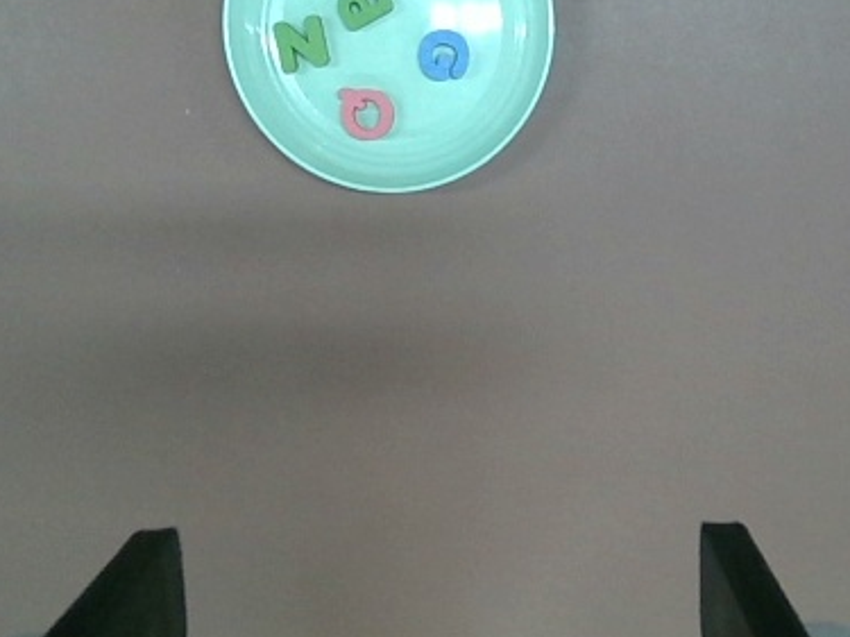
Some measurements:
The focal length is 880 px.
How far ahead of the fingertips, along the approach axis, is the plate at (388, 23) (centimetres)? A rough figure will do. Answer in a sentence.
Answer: Only counting the approach direction, the plate at (388, 23) is forward of the fingertip plane by 40 cm.
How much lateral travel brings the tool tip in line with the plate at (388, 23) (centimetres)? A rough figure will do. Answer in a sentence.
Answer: Centering the tool tip on the plate at (388, 23) calls for a sideways translation of 5 cm to the left.
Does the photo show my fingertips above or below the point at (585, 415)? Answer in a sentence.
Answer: The fingertips appear below the point at (585, 415) in the photo.
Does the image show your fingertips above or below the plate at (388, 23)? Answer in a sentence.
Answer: The fingertips appear below the plate at (388, 23) in the image.
